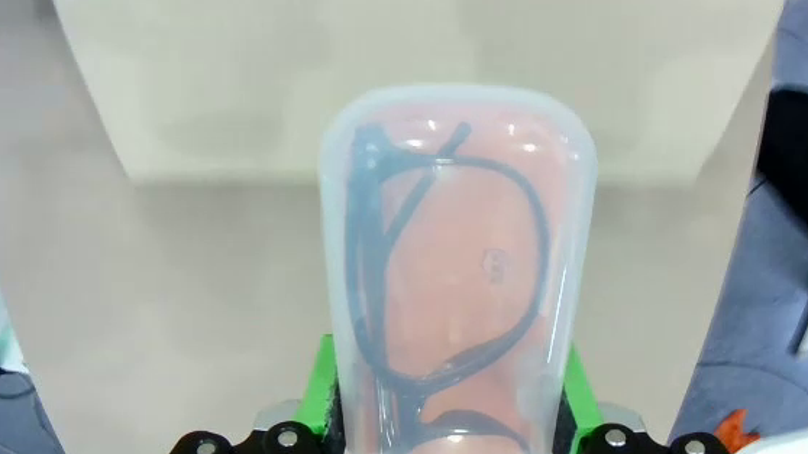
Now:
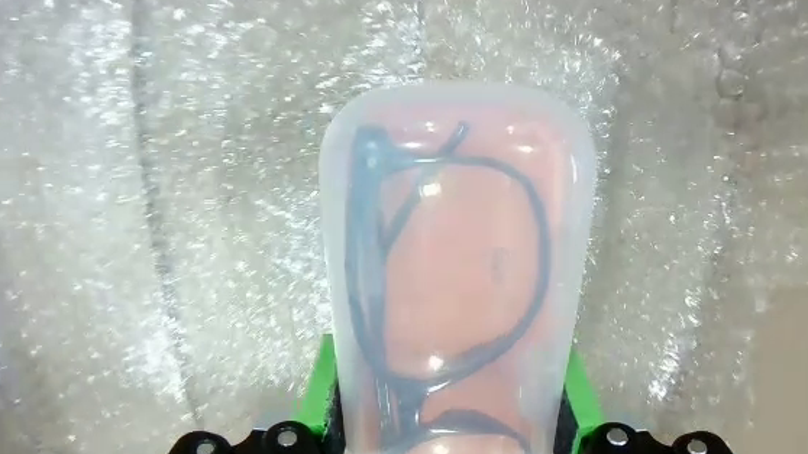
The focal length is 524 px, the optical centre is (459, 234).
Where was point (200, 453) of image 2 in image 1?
on the gripper
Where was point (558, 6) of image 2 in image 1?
out of view
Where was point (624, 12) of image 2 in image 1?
out of view
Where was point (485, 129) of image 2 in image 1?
moved
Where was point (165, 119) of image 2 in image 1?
out of view
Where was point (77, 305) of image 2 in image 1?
out of view
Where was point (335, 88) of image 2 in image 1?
out of view
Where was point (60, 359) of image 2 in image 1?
out of view
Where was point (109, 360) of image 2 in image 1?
out of view
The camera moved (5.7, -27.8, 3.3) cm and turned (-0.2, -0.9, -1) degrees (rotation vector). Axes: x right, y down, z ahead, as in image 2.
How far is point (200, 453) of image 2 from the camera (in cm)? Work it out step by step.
Match in image 1: it moves with the camera, so can't triangulate
Depth ≈ 9.0 cm
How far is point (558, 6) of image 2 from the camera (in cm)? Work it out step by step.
Match in image 1: out of view, so can't triangulate
Depth ≈ 15.0 cm
